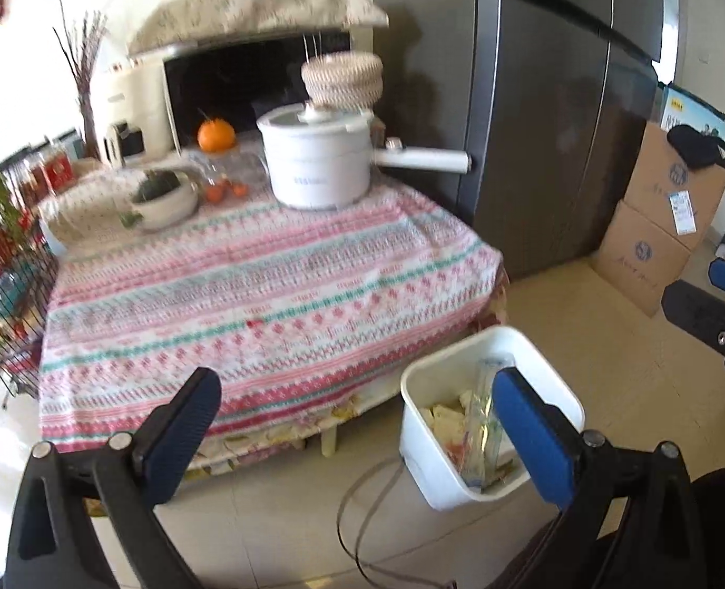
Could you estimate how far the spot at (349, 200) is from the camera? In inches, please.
25.1 in

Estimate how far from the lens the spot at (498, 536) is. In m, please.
0.448 m

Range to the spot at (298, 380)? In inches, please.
14.5 in

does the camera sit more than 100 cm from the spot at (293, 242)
no

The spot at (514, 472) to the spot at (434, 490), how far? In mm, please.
149 mm

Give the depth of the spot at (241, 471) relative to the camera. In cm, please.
54.4 cm

